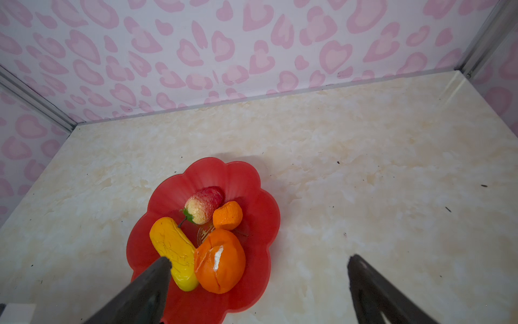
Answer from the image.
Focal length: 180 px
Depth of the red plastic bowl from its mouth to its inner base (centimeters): 3.9
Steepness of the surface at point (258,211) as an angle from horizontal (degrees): 45
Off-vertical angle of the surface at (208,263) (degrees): 74
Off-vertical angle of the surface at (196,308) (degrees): 49
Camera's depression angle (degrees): 55
